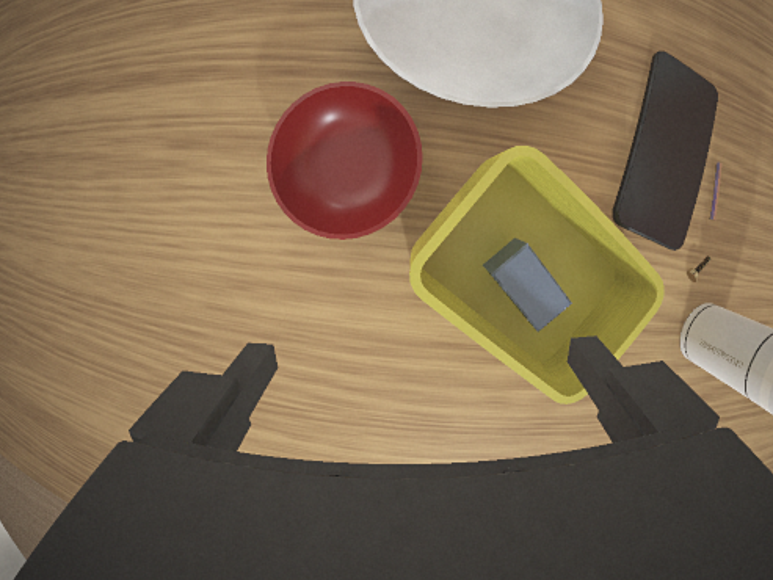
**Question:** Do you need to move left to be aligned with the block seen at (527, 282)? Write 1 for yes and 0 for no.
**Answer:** 0

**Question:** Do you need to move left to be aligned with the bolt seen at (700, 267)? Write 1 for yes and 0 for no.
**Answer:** 0

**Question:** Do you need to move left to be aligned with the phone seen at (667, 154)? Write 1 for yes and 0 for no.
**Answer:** 0

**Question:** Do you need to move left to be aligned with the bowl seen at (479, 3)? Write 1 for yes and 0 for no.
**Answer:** 0

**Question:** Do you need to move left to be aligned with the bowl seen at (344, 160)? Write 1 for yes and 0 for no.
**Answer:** 1

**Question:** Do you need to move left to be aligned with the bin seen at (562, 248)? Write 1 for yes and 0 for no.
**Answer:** 0

